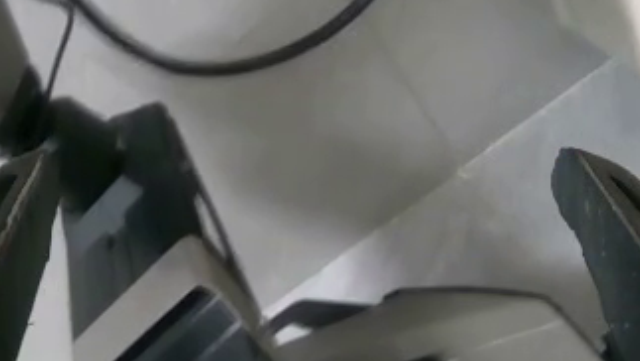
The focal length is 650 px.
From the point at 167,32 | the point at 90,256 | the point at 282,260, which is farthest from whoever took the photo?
the point at 282,260

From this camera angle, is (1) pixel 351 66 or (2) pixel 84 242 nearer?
(2) pixel 84 242

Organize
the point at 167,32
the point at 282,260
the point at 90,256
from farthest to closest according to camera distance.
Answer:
the point at 282,260, the point at 167,32, the point at 90,256

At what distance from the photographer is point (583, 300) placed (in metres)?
0.78

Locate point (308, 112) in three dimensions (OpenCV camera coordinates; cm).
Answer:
(-1.7, -8.8, 83.6)

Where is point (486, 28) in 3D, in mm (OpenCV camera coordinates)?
(206, -190, 833)

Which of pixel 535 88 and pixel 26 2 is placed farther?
pixel 535 88

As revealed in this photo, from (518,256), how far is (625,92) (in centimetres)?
25.2

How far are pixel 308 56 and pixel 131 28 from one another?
0.714 ft

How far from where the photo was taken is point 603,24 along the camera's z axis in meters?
0.83

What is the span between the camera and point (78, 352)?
45.4 centimetres

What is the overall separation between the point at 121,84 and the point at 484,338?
475 mm

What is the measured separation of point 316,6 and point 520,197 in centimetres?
37.4

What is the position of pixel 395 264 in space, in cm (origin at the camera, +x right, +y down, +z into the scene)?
(11.0, 12.6, 98.7)

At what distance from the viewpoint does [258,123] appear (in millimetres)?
826

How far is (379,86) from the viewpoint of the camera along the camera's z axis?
2.758ft

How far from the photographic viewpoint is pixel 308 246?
0.99 metres

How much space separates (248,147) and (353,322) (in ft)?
0.98

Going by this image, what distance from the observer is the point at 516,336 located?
1.841 feet

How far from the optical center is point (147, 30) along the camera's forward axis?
2.329ft

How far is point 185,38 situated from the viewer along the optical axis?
72.7cm

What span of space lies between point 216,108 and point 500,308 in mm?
409

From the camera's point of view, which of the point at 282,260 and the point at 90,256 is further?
the point at 282,260
